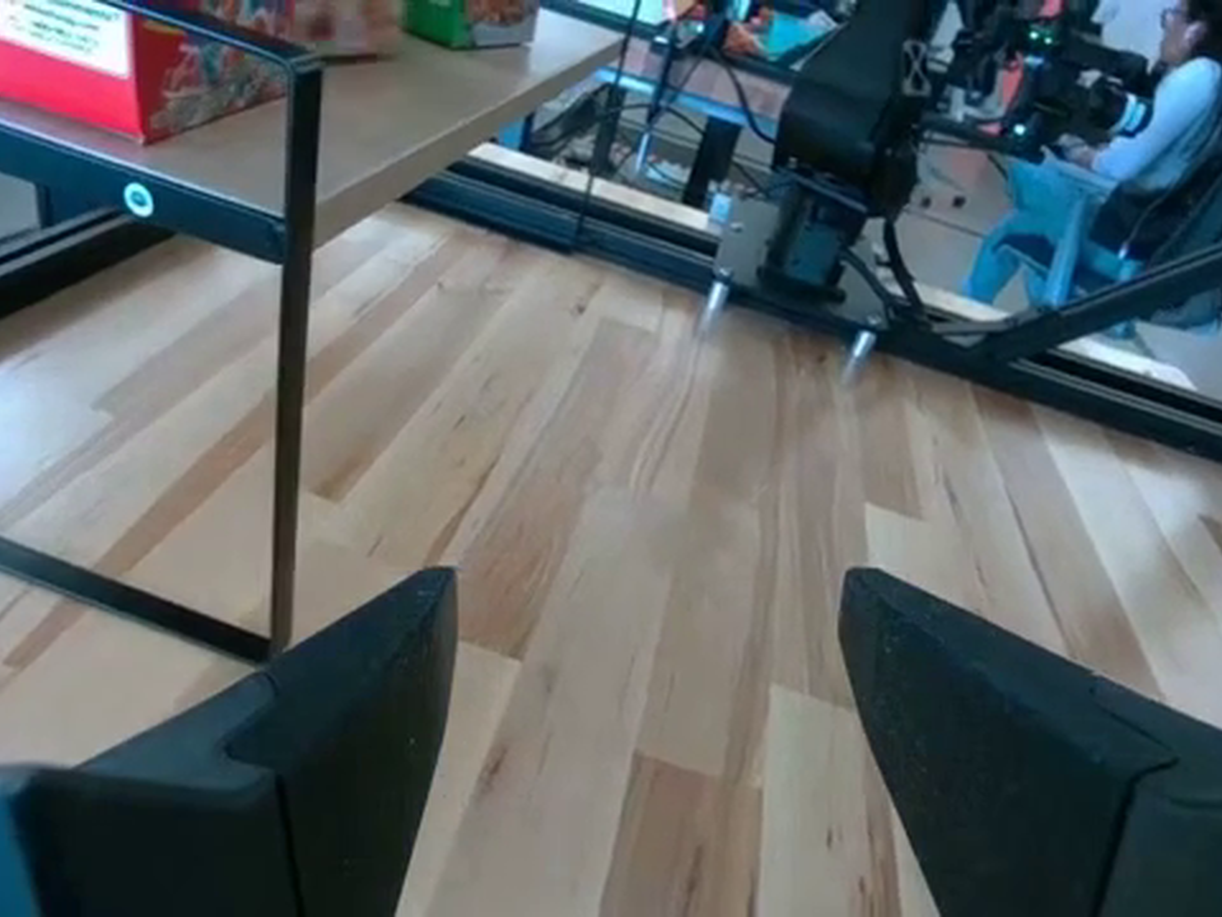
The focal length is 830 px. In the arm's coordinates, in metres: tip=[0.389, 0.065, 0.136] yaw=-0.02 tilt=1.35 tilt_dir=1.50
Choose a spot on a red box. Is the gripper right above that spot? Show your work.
Red box: pixel (67, 54)
Spot straight below the gripper: below the image
Gap right in the image ≈ -0.134 m
Gap up in the image ≈ 0.118 m
Image right, in the arm's axes = (cos(yaw), sin(yaw)) = (cos(-0.02), sin(-0.02)) = (1.000, -0.020)
Image up, in the arm's axes = (-sin(yaw), cos(yaw)) = (0.020, 1.000)
Move = gap right × image right + gap up × image up = -0.134 × (1.000, -0.020) + 0.118 × (0.020, 1.000) = (-0.132, 0.121) m
New position = tip + move = (0.389, 0.065) + (-0.132, 0.121) = (0.257, 0.186) m
Distance to move = √((-0.132)² + 0.121²) = 0.179 m
Lined up (within 0.02 m)? 0.179 ≥ 0.02, so no
